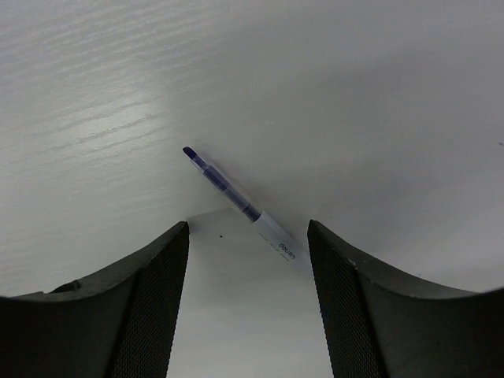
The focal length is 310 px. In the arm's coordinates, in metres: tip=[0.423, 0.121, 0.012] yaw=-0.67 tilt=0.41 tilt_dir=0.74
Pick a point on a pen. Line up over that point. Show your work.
Pen: pixel (268, 228)
Going straight down, the gripper lands at: (246, 226)
Gap right in the picture ≈ 0.011 m
Gap up in the picture ≈ -0.001 m
Picture right, in the arm's axes = (cos(yaw), sin(yaw)) = (cos(-0.67), sin(-0.67)) = (0.784, -0.621)
Picture up, in the arm's axes = (-sin(yaw), cos(yaw)) = (0.621, 0.784)
Move = gap right × picture right + gap up × picture up = 0.011 × (0.784, -0.621) + (-0.001) × (0.621, 0.784) = (0.008, -0.008) m
New position = tip + move = (0.423, 0.121) + (0.008, -0.008) = (0.431, 0.113) m
Length of the move = √(0.008² + (-0.008)²) = 0.011 m
Lined up before moving (within 0.02 m)? 0.011 < 0.02, so yes
